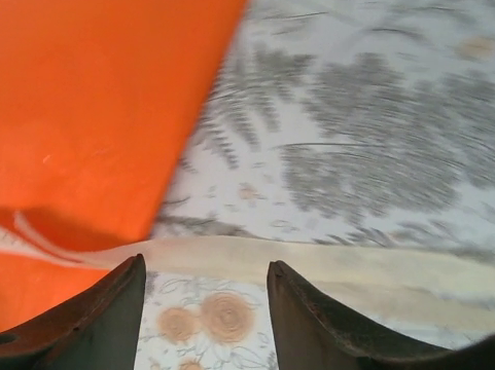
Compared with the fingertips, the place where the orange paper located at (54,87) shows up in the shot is higher.
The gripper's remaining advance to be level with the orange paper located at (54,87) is 16.3 centimeters.
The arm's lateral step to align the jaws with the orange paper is 10.6 centimeters left.
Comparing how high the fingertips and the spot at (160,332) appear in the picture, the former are higher.
